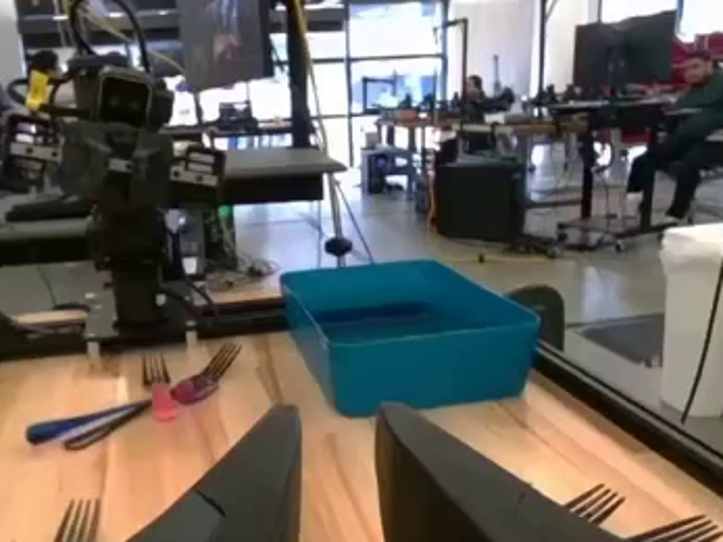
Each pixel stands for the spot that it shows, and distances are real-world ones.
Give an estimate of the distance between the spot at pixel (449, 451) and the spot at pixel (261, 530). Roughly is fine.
3 centimetres

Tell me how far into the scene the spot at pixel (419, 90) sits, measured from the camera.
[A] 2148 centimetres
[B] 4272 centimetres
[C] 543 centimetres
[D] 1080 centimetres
C

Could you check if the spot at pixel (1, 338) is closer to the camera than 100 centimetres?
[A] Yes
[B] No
A

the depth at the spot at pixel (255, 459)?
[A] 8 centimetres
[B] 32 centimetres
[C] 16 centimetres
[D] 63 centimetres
A

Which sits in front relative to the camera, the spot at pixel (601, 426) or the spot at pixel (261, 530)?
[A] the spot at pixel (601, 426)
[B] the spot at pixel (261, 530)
B

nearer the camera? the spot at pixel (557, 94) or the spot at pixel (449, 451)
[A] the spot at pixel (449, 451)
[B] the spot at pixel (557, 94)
A

